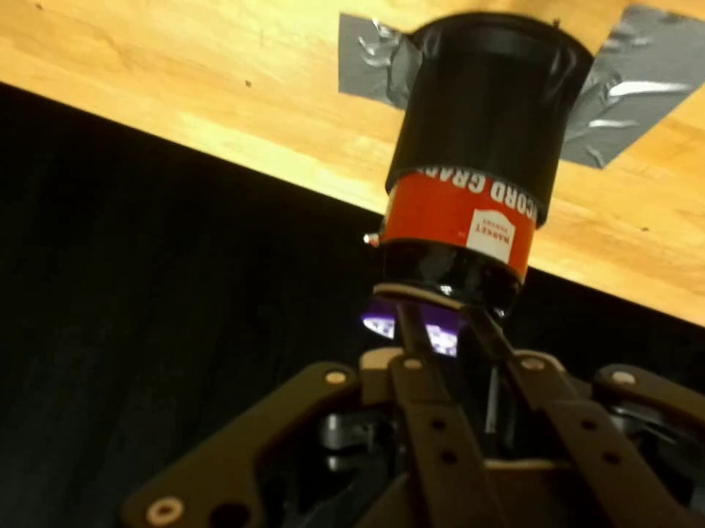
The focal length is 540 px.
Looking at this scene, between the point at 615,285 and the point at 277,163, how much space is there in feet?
1.12

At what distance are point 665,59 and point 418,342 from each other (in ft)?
0.61

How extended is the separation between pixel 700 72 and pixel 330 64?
18.0 cm

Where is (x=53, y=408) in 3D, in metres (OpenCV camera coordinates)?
(-0.369, 0.180, 0.659)

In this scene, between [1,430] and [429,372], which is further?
[1,430]

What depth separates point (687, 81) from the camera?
242 millimetres

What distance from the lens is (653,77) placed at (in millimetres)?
246

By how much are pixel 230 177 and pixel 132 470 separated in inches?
15.70

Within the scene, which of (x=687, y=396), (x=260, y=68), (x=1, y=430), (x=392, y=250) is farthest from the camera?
(x=1, y=430)

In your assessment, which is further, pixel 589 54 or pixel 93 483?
pixel 93 483

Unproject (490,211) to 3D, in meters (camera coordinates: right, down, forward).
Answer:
(0.058, -0.022, 0.228)

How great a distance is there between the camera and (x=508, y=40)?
0.24m

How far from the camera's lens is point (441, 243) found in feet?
0.73

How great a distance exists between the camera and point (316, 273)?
2.404 ft

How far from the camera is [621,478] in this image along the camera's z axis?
0.08m

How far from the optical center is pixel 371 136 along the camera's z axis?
37.5 cm

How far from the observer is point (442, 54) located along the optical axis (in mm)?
253

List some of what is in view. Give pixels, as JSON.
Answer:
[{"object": "thin tan band", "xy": [417, 293]}]
